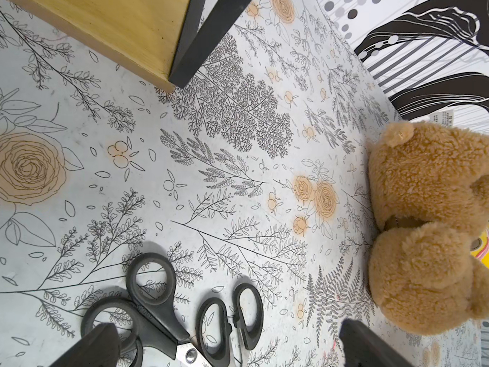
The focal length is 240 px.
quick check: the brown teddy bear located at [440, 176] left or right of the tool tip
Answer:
right
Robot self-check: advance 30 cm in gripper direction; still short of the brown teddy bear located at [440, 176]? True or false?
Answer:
false
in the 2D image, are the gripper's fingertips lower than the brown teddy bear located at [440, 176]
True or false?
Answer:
true
